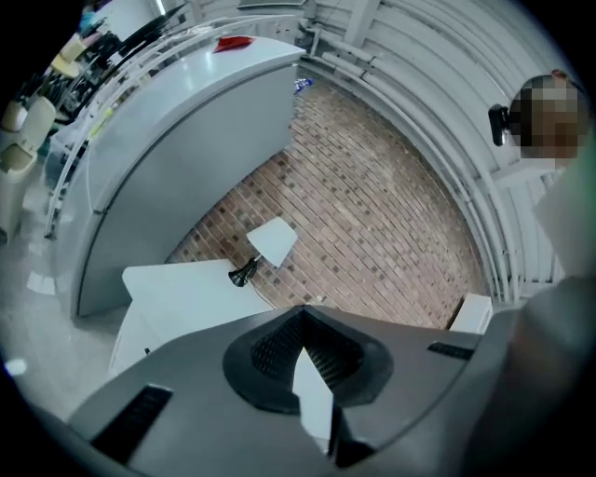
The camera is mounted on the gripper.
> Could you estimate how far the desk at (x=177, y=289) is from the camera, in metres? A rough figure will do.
That's 0.29 metres.
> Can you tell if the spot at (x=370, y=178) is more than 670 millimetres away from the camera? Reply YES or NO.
YES
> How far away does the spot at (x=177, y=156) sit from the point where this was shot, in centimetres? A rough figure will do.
Approximately 34 centimetres.
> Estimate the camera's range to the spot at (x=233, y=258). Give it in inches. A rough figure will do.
It's about 30 inches away.
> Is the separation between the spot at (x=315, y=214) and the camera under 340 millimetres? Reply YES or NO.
NO
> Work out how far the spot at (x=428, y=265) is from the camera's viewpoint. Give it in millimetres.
About 867 millimetres.
